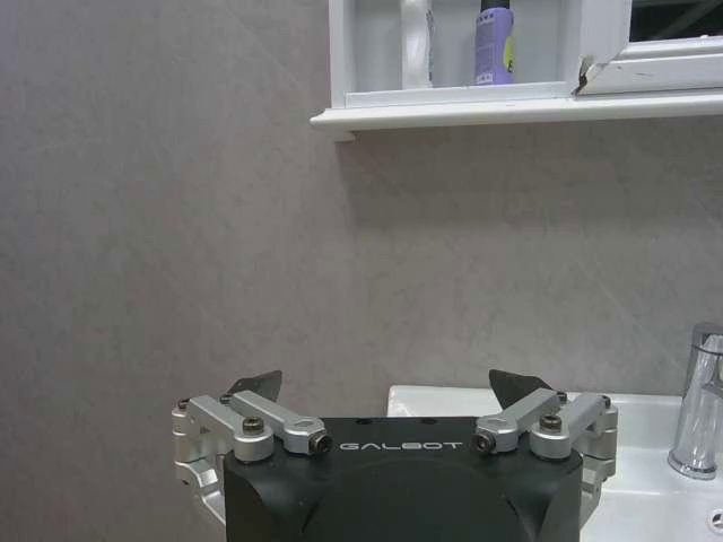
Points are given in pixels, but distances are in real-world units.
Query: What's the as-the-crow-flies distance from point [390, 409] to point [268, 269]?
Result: I get 27.9 cm.
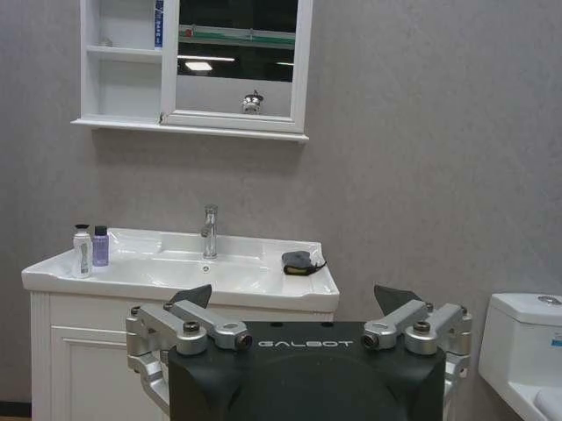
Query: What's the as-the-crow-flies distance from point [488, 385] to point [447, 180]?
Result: I get 84.9 cm.
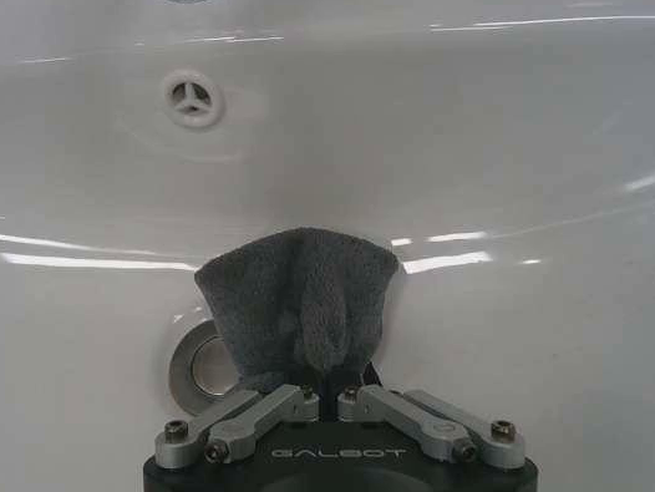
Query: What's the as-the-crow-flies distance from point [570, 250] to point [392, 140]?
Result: I get 9.9 cm.
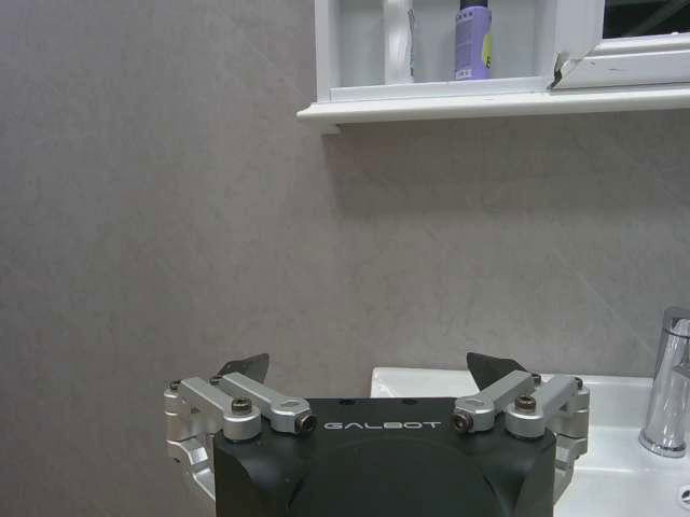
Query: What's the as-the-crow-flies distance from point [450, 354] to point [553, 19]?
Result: I get 46.4 cm.
